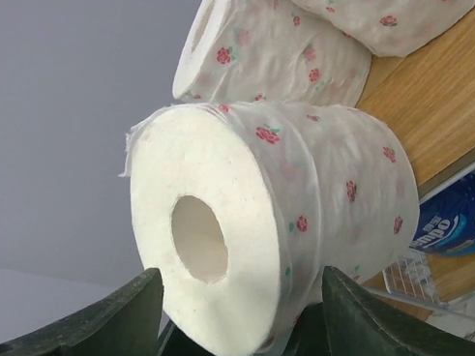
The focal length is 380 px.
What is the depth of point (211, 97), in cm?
26.4
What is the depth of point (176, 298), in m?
0.188
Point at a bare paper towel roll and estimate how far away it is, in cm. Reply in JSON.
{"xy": [255, 195], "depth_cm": 14.0}
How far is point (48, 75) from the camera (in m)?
0.511
